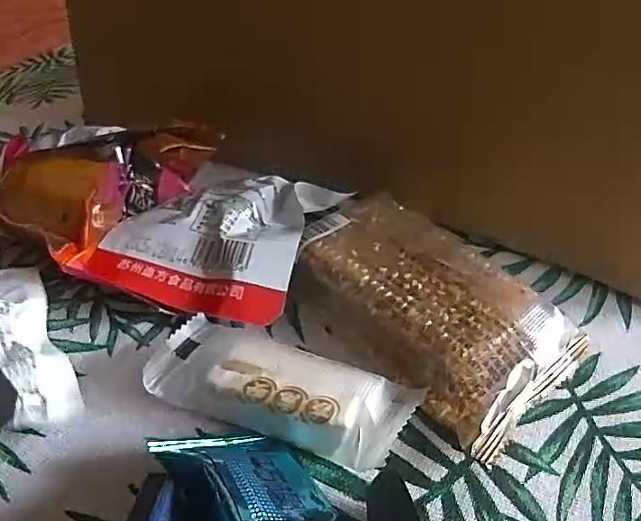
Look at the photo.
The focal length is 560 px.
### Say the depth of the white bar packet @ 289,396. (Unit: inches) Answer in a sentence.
The distance from the camera to the white bar packet @ 289,396 comes out to 4.9 inches.

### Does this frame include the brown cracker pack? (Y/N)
Y

